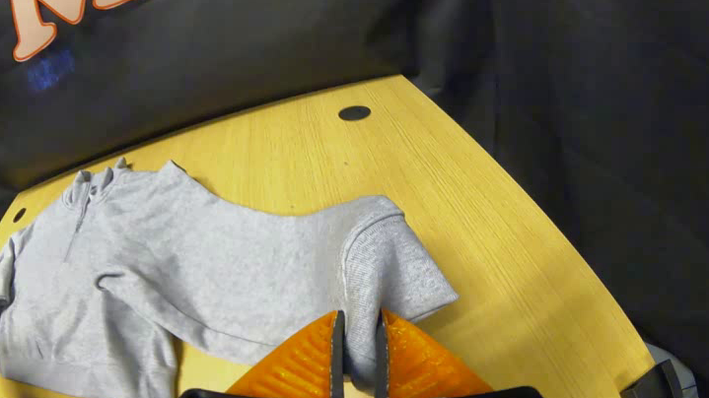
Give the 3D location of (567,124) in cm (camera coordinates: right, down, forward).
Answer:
(47.9, -18.4, 57.8)

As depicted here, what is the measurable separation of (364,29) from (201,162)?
0.431 m

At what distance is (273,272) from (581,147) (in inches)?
26.60

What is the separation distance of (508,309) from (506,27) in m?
0.710

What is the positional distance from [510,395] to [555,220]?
83.6 centimetres

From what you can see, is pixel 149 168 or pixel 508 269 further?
pixel 149 168

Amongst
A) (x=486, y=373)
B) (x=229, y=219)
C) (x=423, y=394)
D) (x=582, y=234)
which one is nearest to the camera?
(x=423, y=394)

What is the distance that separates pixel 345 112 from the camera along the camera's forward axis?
547 mm

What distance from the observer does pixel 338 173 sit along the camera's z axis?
41.7 cm

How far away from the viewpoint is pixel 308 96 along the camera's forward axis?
2.044 feet

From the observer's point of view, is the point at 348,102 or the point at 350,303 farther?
the point at 348,102

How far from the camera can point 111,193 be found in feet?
1.443

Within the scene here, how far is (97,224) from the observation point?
1.274 feet

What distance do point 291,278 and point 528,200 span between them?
0.945 ft

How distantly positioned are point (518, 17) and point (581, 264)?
632 mm

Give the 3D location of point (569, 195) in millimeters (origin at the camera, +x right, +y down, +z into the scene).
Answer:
(531, -3, 655)

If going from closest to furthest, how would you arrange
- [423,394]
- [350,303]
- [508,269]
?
[423,394]
[350,303]
[508,269]

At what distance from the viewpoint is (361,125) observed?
0.505m

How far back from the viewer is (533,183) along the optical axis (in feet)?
2.507

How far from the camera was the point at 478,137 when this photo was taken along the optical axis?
2.745 feet

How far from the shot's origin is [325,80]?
24.22 inches

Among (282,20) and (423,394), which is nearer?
(423,394)

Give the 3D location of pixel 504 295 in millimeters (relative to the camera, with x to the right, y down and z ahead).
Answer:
(139, 103, 261)
